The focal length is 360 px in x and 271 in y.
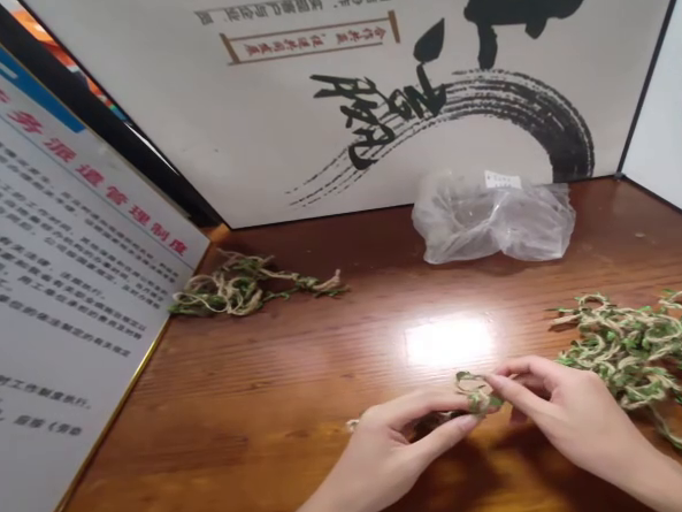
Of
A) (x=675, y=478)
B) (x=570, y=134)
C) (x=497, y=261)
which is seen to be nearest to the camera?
(x=675, y=478)

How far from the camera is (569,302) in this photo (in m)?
0.352

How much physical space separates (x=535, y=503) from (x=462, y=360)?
0.542ft

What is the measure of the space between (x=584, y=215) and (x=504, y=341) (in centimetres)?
33.0

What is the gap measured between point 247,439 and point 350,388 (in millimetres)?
106

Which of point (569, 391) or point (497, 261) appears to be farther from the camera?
point (497, 261)

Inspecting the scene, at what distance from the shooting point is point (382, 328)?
1.341 ft

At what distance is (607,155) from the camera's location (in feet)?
1.776

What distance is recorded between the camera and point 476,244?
45.4 centimetres

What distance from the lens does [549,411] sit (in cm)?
19.0

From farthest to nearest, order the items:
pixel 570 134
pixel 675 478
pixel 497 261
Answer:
pixel 570 134
pixel 497 261
pixel 675 478

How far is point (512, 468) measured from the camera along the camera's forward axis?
9.05 inches

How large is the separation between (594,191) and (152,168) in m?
0.724

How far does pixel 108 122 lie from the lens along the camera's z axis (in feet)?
2.299

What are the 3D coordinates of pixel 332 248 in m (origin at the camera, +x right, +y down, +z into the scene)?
(-0.007, -0.016, 0.653)

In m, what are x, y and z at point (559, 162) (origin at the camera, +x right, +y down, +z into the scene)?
(0.361, -0.214, 0.566)

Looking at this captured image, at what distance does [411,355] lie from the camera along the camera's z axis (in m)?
0.359

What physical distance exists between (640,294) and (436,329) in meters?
0.240

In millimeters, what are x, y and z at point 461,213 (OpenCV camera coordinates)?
(169, -81, 503)

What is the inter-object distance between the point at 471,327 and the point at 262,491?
0.872 feet

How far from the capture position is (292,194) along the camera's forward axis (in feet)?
2.186

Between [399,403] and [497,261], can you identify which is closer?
[399,403]
